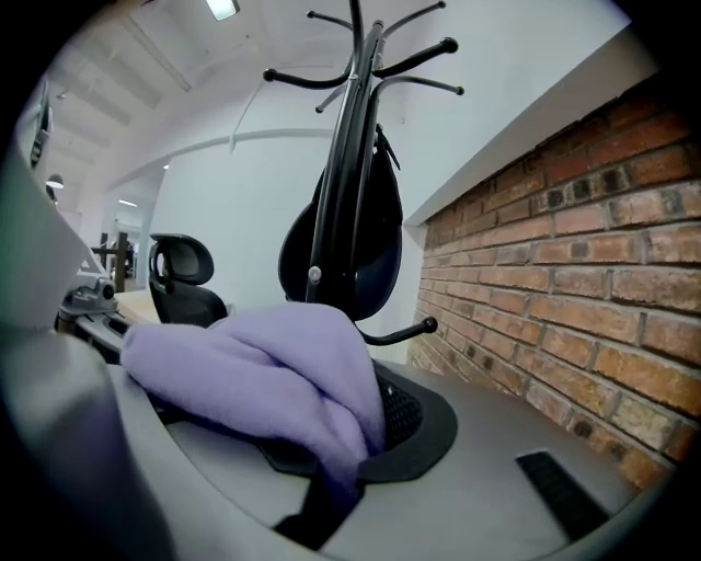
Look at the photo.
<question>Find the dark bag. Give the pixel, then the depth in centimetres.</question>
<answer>(378, 263), 18.0 cm</answer>
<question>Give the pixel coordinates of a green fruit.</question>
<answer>Not in frame</answer>
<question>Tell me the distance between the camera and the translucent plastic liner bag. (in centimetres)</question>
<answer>Not in the image</answer>
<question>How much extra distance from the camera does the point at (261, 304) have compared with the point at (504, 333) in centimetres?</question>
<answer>Around 74.8 cm</answer>
